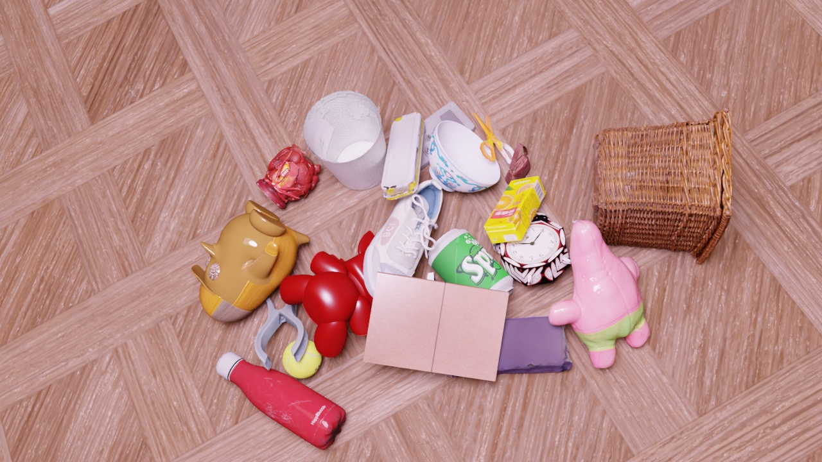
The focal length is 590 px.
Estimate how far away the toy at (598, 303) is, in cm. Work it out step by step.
Endpoints: (595, 223), (596, 368)
Real span ~ 22.7 cm
Span in pixels = sqrt((596 - 595)**2 + (368 - 223)**2) = 145 px
Depth = focal length * real span / span in pixels = 590 * 22.7 / 145 = 92.4 cm
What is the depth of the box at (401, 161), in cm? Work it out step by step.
Endpoints: (411, 113), (397, 199)
Real span ~ 15.5 cm
Span in pixels = sqrt((411 - 397)**2 + (199 - 113)**2) = 87 px
Depth = focal length * real span / span in pixels = 590 * 15.5 / 87 = 105.1 cm
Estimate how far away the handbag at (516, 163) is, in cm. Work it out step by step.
Endpoints: (521, 143), (508, 183)
Real span ~ 7.2 cm
Span in pixels = sqrt((521 - 508)**2 + (183 - 143)**2) = 42 px
Depth = focal length * real span / span in pixels = 590 * 7.2 / 42 = 101.1 cm
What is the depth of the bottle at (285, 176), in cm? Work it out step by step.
Endpoints: (306, 153), (267, 197)
Real span ~ 10.8 cm
Span in pixels = sqrt((306 - 267)**2 + (197 - 153)**2) = 59 px
Depth = focal length * real span / span in pixels = 590 * 10.8 / 59 = 108.0 cm
